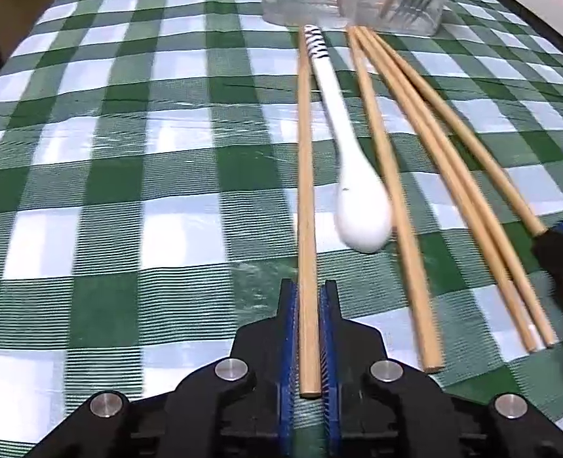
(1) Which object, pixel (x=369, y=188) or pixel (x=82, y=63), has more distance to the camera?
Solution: pixel (x=82, y=63)
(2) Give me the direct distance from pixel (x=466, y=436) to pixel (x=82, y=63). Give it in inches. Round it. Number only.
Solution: 10
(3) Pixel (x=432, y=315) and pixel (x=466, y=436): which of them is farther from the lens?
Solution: pixel (x=432, y=315)
